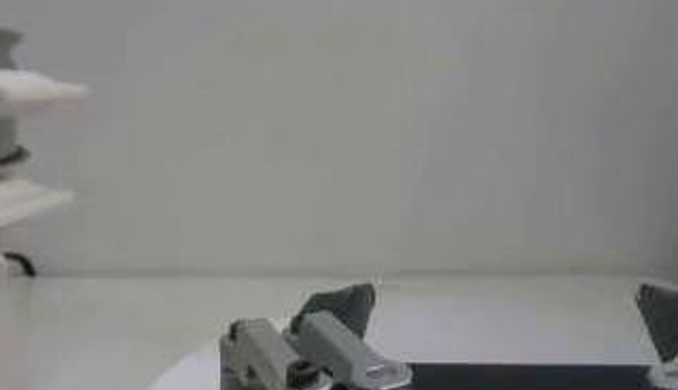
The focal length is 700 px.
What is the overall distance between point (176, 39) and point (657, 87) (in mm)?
484

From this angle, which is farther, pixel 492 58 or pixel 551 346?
pixel 492 58

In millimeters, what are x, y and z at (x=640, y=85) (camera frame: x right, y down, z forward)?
(309, -111, 667)

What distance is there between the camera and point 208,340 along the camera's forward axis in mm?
557

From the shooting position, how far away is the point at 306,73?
692mm

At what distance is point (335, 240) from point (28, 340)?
10.70 inches

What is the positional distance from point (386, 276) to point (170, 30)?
31.9 centimetres

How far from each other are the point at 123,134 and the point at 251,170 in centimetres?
12.4

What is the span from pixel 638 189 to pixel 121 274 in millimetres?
524

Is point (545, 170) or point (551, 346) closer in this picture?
point (551, 346)

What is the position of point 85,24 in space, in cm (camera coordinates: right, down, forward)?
(-23.6, -16.4, 70.5)

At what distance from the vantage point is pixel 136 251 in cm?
73.1

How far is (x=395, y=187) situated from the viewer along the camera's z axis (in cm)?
70.4

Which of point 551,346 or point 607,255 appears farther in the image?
point 607,255

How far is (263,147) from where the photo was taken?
707mm

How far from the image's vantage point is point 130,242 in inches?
28.75

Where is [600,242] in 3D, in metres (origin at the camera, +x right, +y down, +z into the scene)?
(0.273, 0.051, 0.698)

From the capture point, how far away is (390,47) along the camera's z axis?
26.78 inches

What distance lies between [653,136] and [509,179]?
159mm

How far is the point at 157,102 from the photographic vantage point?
0.709 meters

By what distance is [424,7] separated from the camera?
0.670 metres
